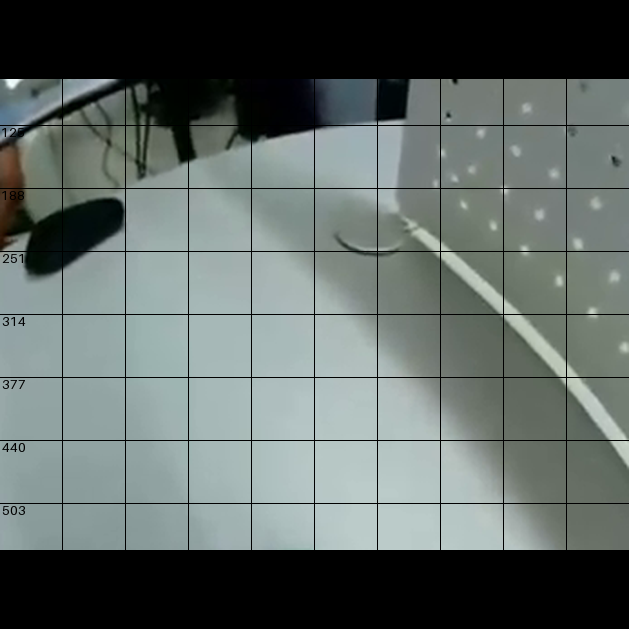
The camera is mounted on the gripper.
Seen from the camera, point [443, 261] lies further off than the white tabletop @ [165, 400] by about 78 mm.
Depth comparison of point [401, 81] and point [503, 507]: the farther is point [401, 81].
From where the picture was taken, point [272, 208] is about 310 mm away.
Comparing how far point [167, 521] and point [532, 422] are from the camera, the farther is point [532, 422].
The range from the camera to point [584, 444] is 164 mm.
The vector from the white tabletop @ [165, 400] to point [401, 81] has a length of 2263 mm.
